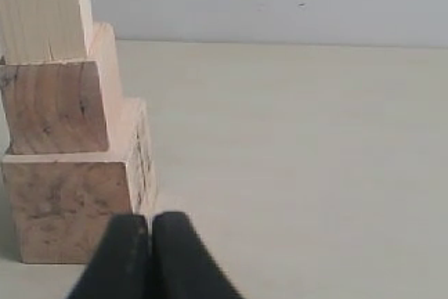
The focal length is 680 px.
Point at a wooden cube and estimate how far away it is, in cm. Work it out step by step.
Location: (65, 197)
Edges: (16, 222), (151, 159)
Size in the image = √((151 − 16)² + (222 − 159)²) = 149 px
Physical size ≈ 9.7 cm
Distance = focal length × physical size / size in the image = 680 × 9.7 / 149 = 44.3 cm
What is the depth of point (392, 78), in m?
0.616
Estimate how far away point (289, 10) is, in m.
0.687
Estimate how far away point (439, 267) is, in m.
0.402
